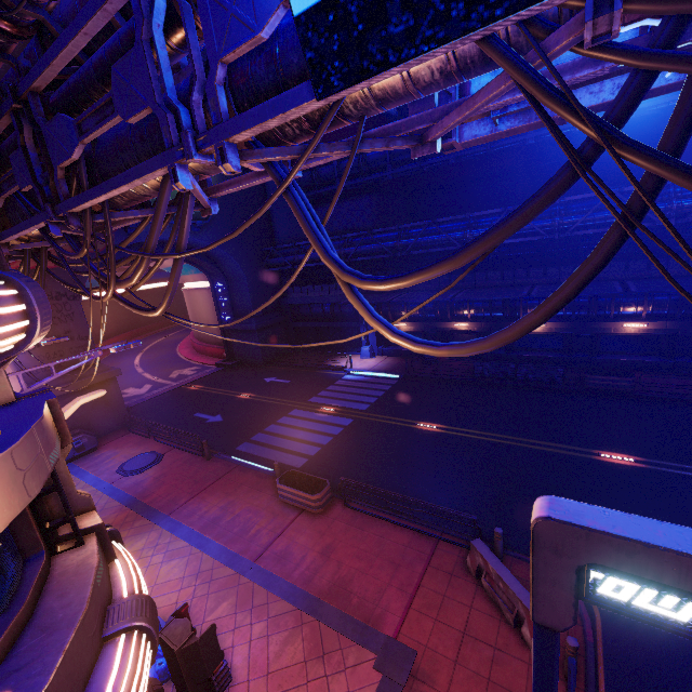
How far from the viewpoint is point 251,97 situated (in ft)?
14.9

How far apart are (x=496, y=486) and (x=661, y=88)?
12.8 m

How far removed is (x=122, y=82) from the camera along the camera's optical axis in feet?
16.6

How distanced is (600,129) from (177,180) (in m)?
5.00

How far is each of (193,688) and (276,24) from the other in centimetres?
1154

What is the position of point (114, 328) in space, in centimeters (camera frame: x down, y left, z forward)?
(-285, 3703, 5525)

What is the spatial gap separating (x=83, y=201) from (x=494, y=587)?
1284 centimetres

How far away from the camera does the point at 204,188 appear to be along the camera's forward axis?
746cm

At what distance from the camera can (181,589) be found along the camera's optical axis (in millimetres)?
10562

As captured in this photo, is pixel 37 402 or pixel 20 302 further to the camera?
pixel 37 402

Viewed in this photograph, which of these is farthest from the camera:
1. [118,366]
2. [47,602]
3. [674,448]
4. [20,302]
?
[118,366]

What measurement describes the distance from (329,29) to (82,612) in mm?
6959

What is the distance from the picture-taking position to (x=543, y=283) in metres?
22.5

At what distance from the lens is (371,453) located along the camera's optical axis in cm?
1664

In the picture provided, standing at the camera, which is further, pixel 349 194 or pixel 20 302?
pixel 349 194

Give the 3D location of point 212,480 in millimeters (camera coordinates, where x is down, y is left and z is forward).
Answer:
(6170, 6121, 15859)

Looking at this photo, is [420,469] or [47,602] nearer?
[47,602]

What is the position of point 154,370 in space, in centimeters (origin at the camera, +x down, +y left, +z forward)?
(261, 2056, 3706)

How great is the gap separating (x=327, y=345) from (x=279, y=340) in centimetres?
487

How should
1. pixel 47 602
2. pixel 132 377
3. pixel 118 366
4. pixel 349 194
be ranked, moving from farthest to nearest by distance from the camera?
pixel 118 366, pixel 132 377, pixel 349 194, pixel 47 602

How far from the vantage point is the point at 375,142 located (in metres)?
4.77

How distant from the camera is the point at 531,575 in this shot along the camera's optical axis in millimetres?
2605

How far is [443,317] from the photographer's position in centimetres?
2750
